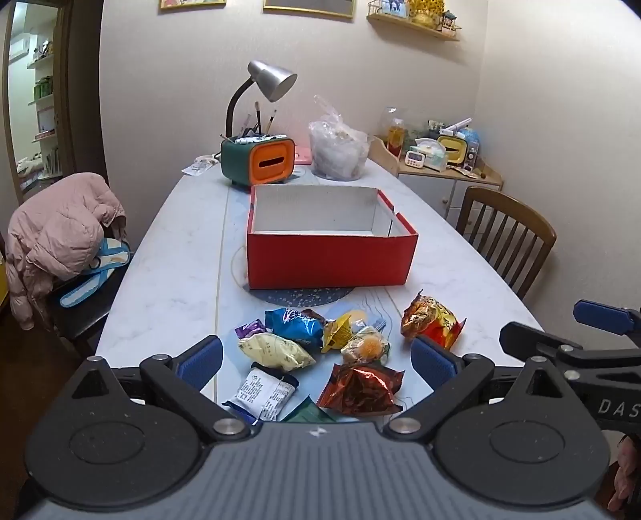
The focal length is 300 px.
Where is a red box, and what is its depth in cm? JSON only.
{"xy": [350, 251], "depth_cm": 46.9}
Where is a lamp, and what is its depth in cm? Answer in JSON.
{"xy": [272, 80], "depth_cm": 85.4}
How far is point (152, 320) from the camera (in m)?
0.409
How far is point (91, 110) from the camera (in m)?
1.697
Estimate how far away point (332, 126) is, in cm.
93.0
